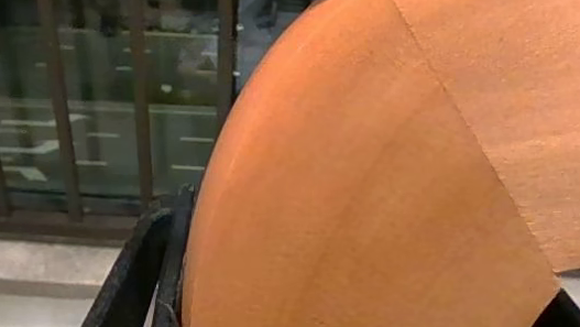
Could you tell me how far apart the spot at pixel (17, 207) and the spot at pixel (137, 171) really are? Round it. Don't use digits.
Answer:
Twenty-three centimetres
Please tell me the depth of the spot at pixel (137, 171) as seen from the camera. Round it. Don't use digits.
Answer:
One hundred twenty-one centimetres
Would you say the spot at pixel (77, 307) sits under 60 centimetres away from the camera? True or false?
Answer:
False
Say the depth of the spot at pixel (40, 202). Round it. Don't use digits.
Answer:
One hundred twenty-four centimetres
